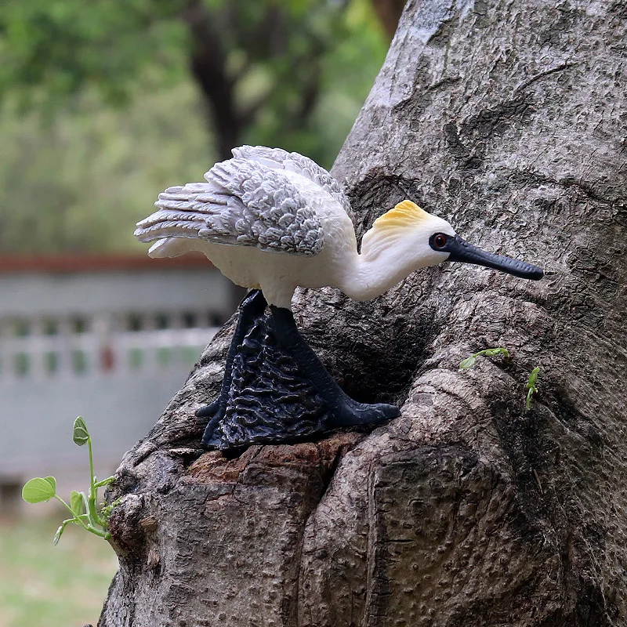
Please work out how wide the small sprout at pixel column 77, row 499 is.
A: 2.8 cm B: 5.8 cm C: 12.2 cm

A

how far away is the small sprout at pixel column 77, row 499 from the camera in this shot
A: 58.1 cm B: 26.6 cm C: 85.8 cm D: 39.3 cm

D

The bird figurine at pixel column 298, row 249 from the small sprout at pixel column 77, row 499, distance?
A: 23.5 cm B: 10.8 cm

B

